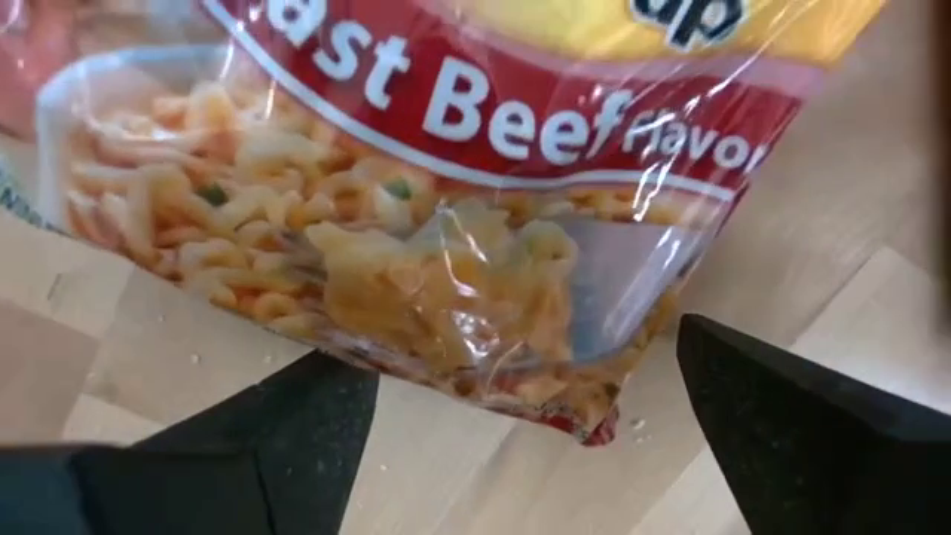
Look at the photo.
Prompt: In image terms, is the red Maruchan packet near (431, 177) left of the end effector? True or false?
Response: true

